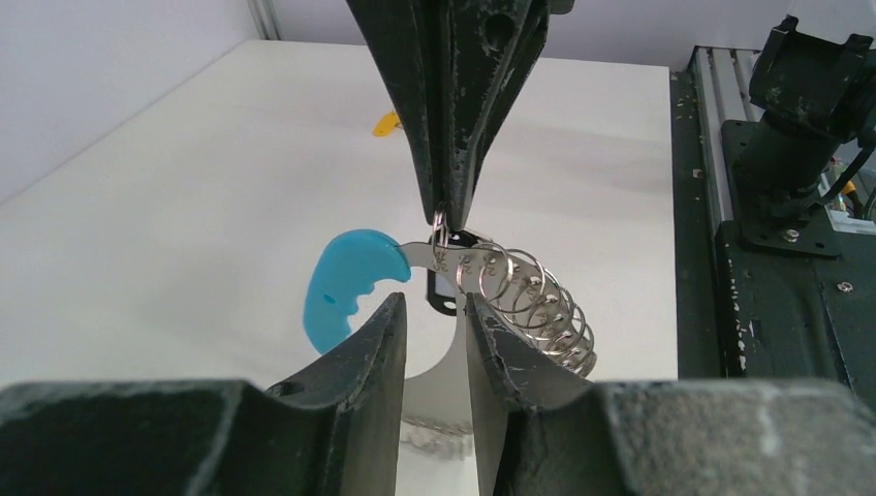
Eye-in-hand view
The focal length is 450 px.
[INFO] the blue grip at (363, 258) distance (gripper tips): 1.6 in
